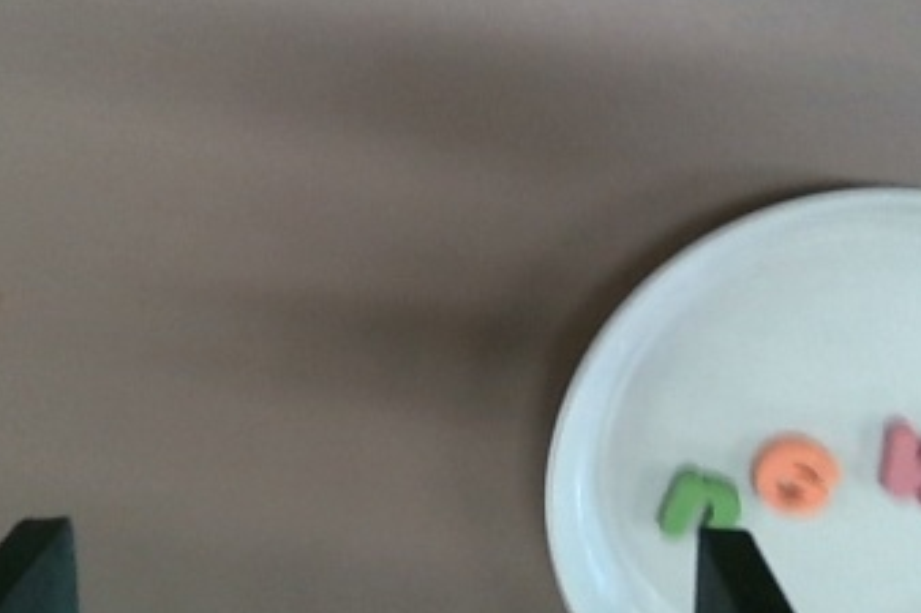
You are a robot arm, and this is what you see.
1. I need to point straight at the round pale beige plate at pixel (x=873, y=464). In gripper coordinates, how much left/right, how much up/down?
right by 147mm and down by 60mm
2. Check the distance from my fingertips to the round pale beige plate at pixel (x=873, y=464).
235mm
